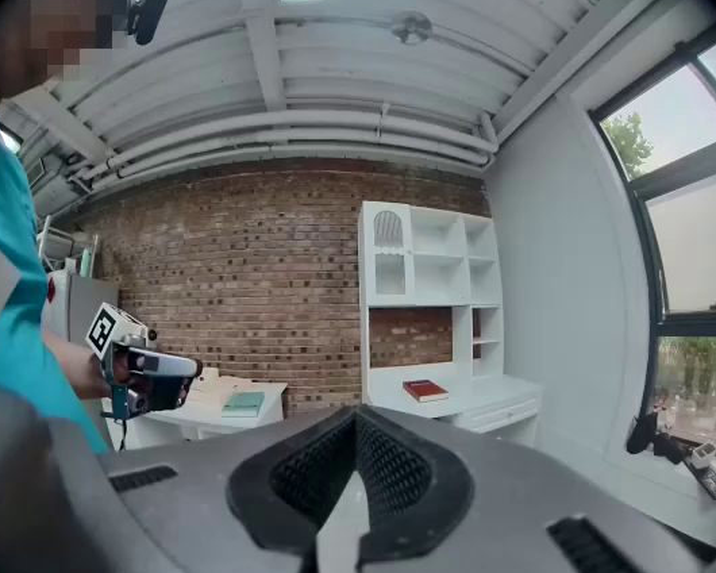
How far is it from the spot at [403, 453] over to the red book at [426, 392]?
Roughly 108 cm.
